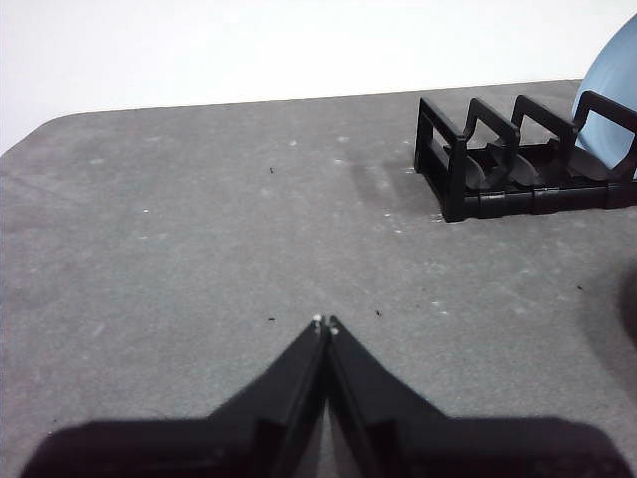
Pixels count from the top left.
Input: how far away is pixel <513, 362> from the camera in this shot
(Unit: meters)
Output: 0.266 meters, roughly.
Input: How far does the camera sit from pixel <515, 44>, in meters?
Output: 0.742 meters from the camera.
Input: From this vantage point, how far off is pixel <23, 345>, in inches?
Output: I'd estimate 11.8 inches.
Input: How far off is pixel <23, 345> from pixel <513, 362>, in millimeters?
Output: My estimate is 308 millimeters.
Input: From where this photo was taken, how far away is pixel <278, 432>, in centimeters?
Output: I'd say 6.9 centimeters.
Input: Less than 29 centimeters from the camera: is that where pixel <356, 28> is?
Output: no
